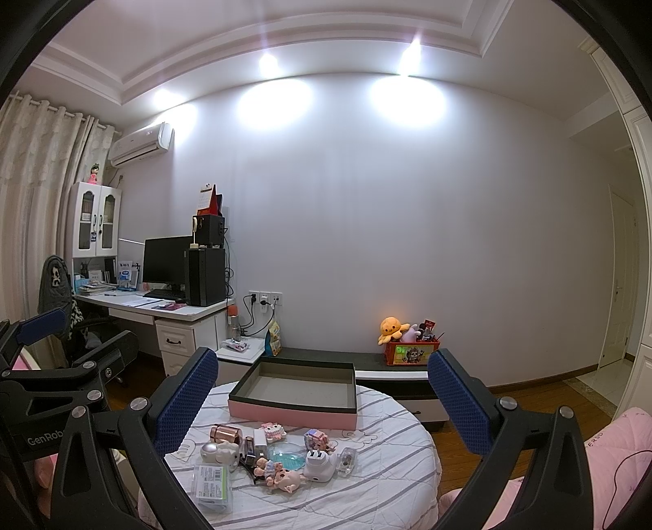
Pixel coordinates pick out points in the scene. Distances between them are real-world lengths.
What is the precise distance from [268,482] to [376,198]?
5.113 ft

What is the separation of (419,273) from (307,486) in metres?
1.444

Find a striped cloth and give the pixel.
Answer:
(391,477)

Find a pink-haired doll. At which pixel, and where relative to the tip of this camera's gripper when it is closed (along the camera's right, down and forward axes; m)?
(281, 475), offset (-0.060, 0.258, 0.160)

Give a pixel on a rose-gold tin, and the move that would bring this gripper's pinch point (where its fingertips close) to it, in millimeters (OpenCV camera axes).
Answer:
(225,434), offset (-169, 237, 229)

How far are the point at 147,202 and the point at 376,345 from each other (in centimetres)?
221.8

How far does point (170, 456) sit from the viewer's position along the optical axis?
29.8 cm

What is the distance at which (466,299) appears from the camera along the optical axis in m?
1.493

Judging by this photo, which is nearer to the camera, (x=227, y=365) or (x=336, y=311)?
(x=227, y=365)

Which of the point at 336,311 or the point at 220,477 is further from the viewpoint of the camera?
the point at 336,311

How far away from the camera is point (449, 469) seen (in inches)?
34.73

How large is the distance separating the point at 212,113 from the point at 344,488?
2384 millimetres

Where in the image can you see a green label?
(213, 487)

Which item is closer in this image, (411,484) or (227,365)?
(411,484)

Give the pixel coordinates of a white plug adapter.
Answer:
[318,465]

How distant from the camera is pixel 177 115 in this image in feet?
5.525

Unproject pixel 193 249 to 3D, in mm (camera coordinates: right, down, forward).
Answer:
(-762, -180, 1365)

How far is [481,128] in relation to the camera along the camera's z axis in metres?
1.377

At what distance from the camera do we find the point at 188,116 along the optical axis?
1.669 metres

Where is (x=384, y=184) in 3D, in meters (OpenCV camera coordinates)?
(0.412, -0.615, 1.516)

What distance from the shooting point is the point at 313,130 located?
1.548 meters

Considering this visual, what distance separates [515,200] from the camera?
1.384m
